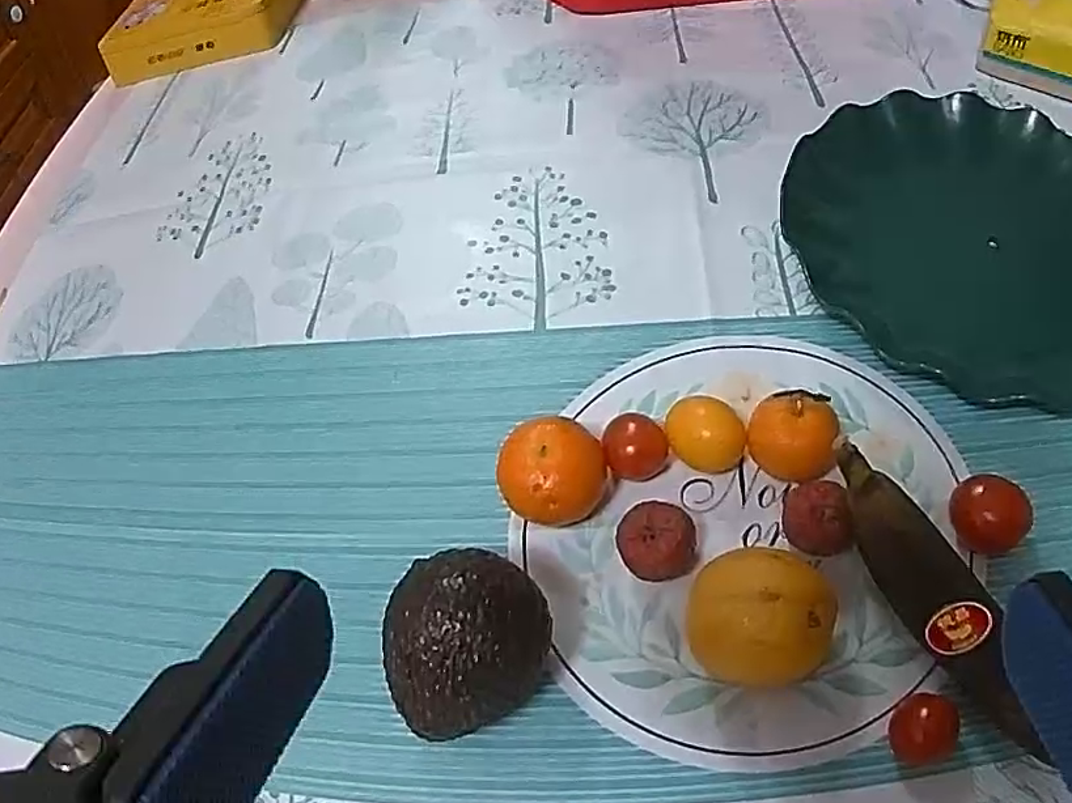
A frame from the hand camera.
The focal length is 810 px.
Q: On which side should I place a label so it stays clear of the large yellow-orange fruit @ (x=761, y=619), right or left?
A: left
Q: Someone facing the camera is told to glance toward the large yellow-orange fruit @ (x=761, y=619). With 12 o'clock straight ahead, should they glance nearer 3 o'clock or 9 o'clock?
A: 9 o'clock
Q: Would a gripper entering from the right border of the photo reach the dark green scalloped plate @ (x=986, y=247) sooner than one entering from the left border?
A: yes
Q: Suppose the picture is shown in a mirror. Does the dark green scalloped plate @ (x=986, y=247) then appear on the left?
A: yes
